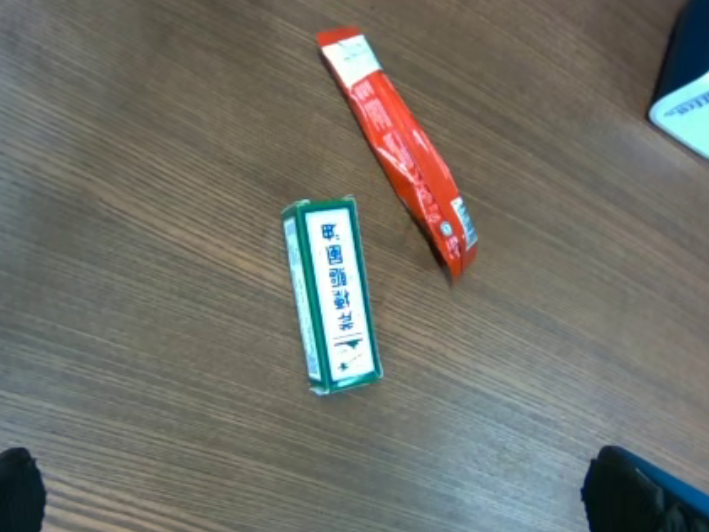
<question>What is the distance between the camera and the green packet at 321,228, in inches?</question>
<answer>10.7 inches</answer>
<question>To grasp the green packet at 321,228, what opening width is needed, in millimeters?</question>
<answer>36 millimeters</answer>
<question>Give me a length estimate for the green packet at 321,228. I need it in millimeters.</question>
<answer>93 millimeters</answer>
